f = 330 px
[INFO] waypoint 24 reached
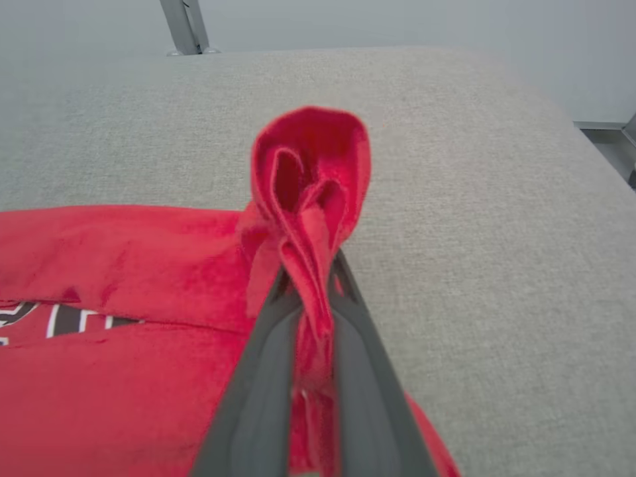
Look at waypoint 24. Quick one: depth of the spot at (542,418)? 139 millimetres
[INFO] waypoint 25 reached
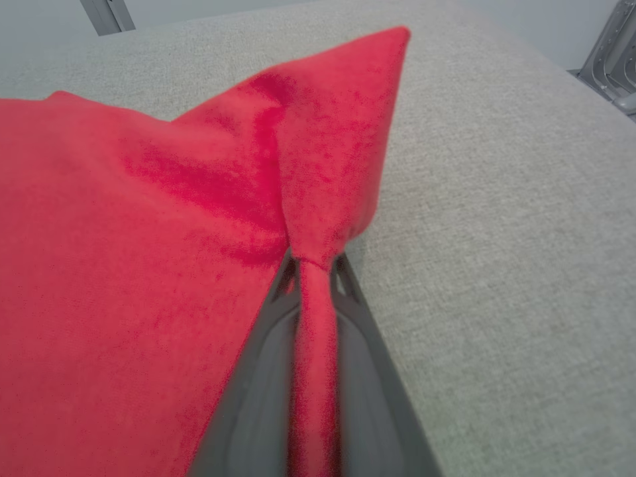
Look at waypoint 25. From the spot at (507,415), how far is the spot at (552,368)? 23 millimetres
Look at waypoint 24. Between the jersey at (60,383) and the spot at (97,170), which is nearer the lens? The jersey at (60,383)
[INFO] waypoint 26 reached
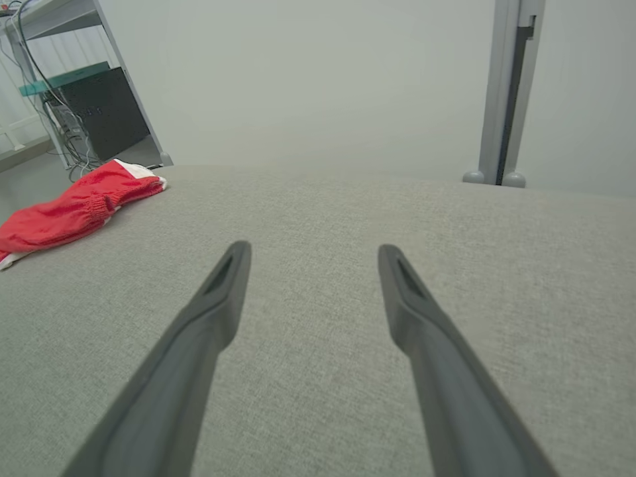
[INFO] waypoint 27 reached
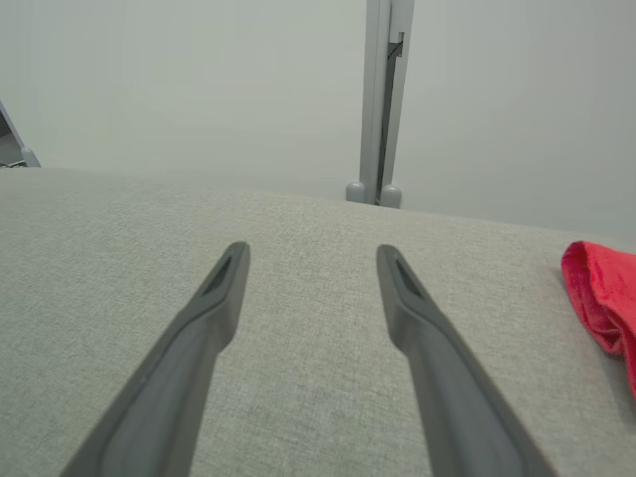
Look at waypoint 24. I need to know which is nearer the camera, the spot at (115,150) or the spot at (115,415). The spot at (115,415)
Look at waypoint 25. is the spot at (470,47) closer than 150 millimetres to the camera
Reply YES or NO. NO
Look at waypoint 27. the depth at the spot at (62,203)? 368 millimetres
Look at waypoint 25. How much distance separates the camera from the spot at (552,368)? 104 millimetres
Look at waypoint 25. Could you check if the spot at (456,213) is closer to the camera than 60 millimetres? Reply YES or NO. NO
